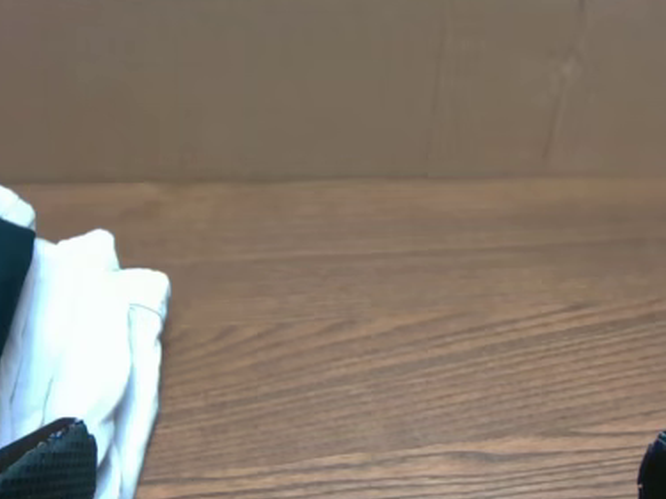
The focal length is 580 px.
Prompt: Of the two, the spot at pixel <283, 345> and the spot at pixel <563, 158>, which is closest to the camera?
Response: The spot at pixel <283, 345> is nearer the lens.

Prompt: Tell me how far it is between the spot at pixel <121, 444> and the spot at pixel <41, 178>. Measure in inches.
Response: roughly 15.8 inches

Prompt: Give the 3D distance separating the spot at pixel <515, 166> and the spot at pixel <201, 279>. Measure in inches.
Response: Around 15.5 inches, point to point.

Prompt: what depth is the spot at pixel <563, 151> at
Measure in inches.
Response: Roughly 25.9 inches from the viewpoint.

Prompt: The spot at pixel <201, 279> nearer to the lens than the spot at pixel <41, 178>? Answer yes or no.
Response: yes

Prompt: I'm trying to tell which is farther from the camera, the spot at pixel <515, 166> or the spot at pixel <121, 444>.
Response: The spot at pixel <515, 166> is further.

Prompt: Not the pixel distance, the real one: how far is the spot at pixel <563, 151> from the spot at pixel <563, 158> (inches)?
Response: Looks like 0.4 inches.

